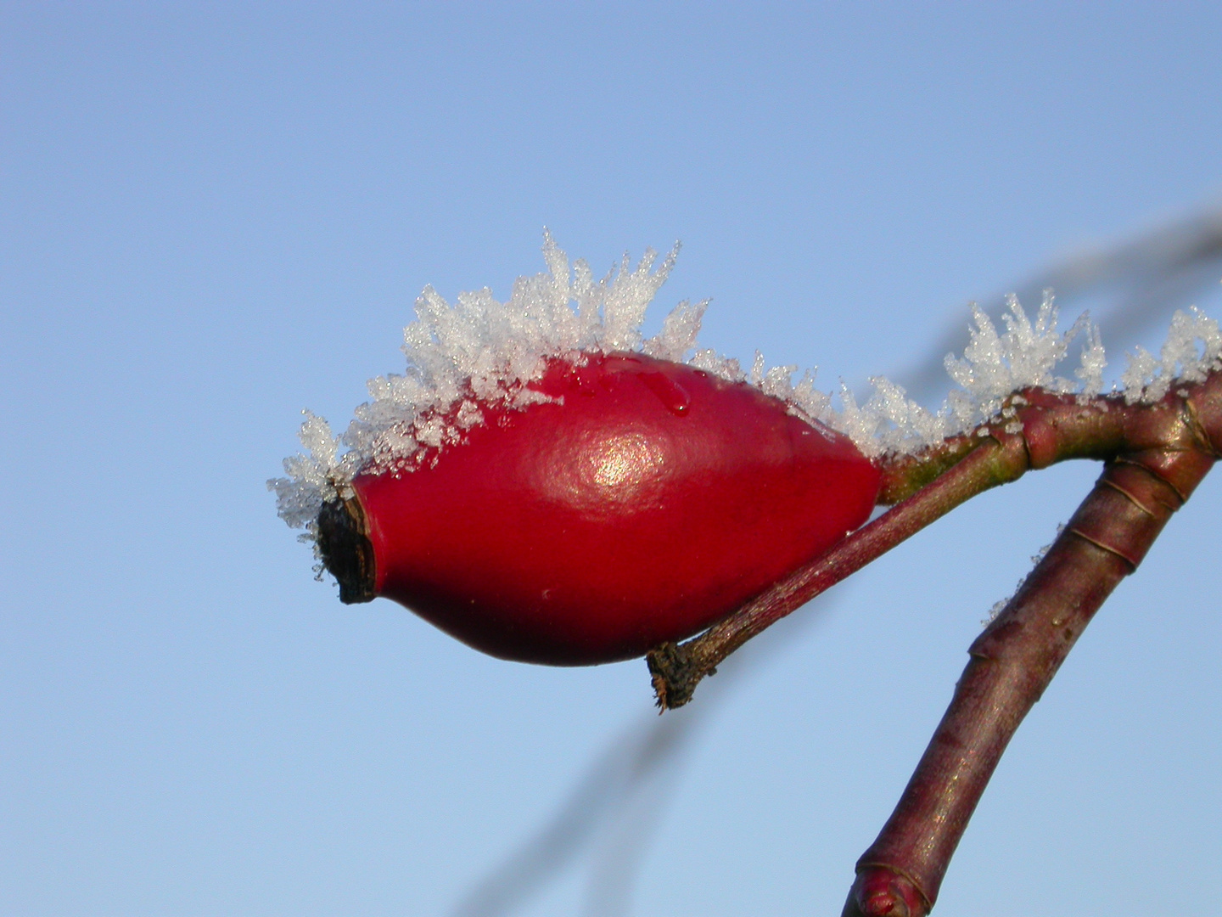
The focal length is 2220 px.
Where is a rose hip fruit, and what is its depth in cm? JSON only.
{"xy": [602, 514], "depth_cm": 8.4}
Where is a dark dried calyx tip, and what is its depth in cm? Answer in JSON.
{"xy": [347, 549], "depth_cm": 8.4}
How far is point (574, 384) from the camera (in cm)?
8.6
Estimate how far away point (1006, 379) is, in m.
0.09
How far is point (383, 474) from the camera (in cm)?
8.5
